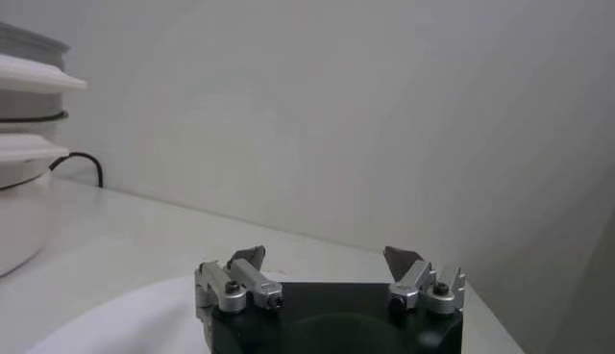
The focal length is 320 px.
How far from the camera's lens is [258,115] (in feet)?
1.675

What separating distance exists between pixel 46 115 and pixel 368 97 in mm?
395

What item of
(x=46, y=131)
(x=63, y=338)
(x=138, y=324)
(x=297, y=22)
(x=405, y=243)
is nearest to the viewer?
(x=63, y=338)

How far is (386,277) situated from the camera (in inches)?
17.90

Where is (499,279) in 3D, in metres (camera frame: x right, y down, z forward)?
(0.316, 0.170, 0.525)

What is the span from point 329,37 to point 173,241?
37.1cm

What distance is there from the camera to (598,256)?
1.641 ft

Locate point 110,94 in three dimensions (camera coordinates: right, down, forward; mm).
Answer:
(-341, -142, 531)

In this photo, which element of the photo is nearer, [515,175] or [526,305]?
[515,175]

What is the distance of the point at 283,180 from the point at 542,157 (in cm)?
40.4

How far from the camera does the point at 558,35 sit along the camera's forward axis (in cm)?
44.0

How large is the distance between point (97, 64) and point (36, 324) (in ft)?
1.431

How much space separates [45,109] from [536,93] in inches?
23.94

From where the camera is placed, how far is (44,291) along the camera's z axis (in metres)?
0.286

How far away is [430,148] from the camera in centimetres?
49.2

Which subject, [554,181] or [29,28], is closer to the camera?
[554,181]

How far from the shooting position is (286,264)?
1.424ft

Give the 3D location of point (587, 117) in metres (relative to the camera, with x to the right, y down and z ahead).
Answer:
(0.407, -0.089, 0.459)

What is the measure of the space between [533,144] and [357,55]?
300 millimetres

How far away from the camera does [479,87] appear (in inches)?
18.31

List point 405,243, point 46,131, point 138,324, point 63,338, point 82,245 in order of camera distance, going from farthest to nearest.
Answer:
point 405,243 > point 82,245 > point 46,131 > point 138,324 > point 63,338

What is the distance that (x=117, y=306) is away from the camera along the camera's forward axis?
25.2cm

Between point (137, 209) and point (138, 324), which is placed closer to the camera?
point (138, 324)
